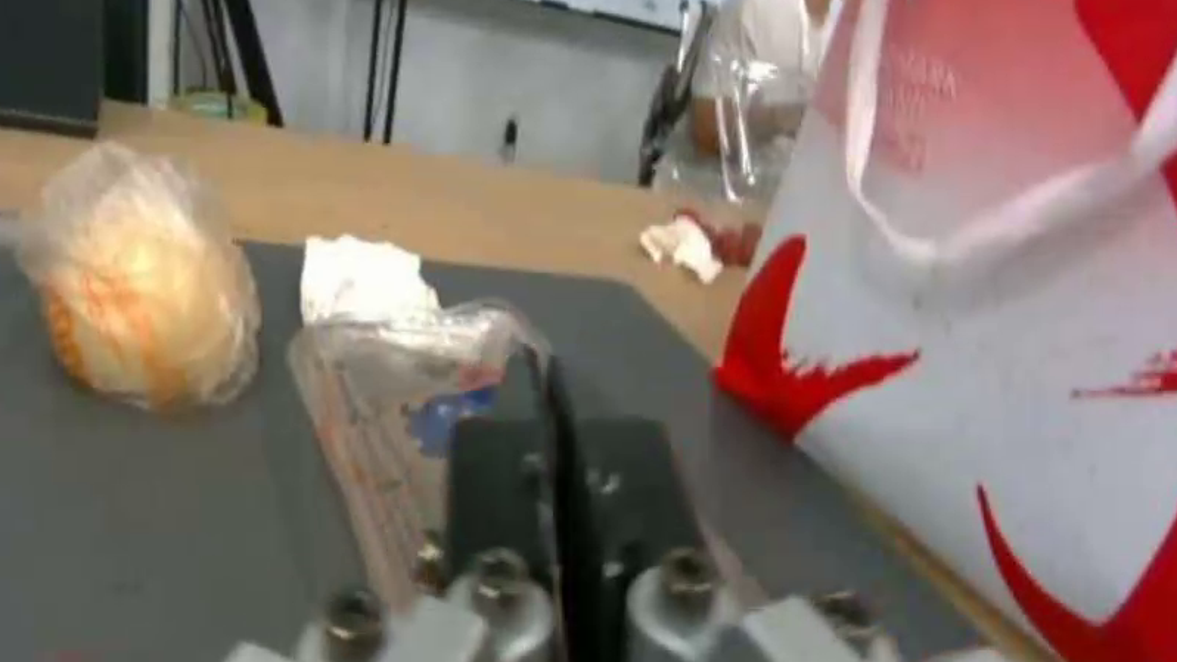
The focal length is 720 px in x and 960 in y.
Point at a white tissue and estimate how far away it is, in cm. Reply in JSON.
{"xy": [351, 279], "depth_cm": 37.1}
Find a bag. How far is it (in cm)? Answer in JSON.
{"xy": [962, 326], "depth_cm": 28.8}
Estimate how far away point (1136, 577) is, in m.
0.239
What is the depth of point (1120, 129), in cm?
22.7
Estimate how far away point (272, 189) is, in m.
0.531
